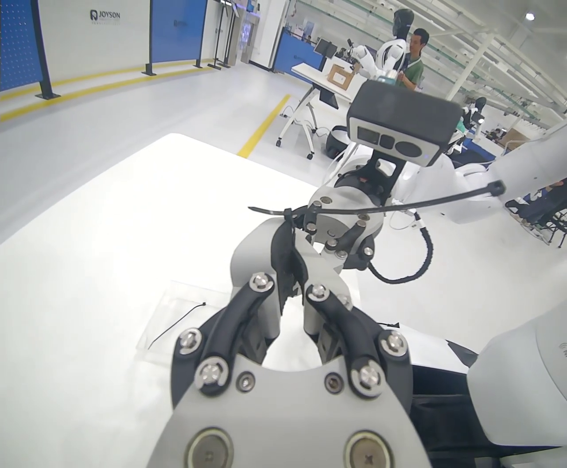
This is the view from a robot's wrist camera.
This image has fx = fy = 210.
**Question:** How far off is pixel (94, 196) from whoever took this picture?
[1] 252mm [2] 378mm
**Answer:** 2

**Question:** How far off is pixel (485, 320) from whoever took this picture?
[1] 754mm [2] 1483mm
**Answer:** 2

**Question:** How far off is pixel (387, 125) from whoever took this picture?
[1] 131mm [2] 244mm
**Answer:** 1

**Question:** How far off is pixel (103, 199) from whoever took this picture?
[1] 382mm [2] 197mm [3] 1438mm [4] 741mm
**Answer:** 1

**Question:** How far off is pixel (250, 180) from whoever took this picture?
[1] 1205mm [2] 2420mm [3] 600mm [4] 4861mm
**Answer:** 3

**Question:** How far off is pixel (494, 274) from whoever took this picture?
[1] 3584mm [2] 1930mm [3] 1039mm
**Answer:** 2

